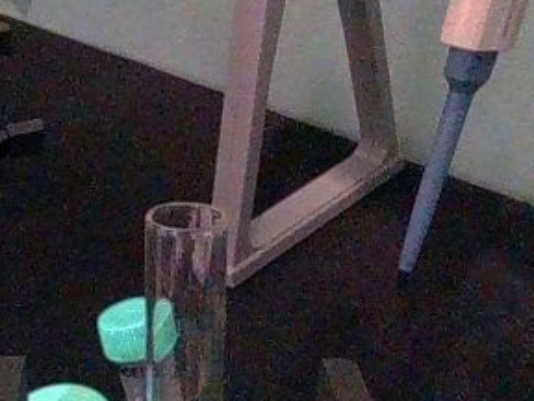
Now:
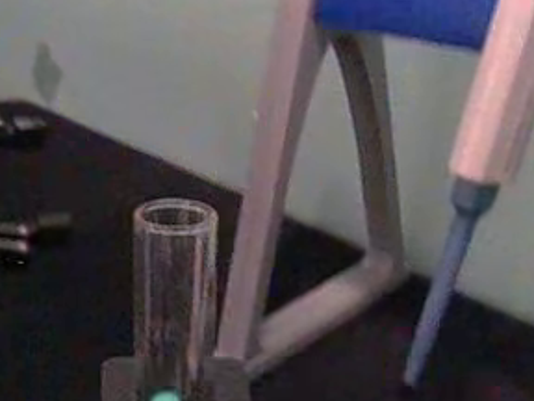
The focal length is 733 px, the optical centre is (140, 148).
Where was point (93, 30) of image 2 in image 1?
out of view
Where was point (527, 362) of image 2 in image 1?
[524, 245]
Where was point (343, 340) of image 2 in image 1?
[335, 234]
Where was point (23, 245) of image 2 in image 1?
out of view
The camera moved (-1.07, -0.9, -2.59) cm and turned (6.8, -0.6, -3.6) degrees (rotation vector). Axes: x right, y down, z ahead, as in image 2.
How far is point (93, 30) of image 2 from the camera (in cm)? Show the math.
Same point in image 1: out of view, so can't triangulate
Depth: about 75.7 cm
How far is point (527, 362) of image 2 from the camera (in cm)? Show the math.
Same point in image 1: (524, 245)
Lens distortion: small
With the camera's turn undone = (524, 245) rotated by (-6.8, 0.6, 3.6) degrees = (534, 361)
Shift in x = 534 - 527 = 7 px, too small to triangulate
Depth: about 42.0 cm
